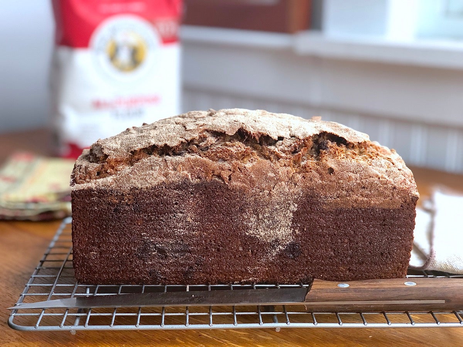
How far should the jaws open to grab the loaf of banana bread?
Answer: 113 millimeters
How far back from the lens is the loaf of banana bread?
Answer: 523 millimeters
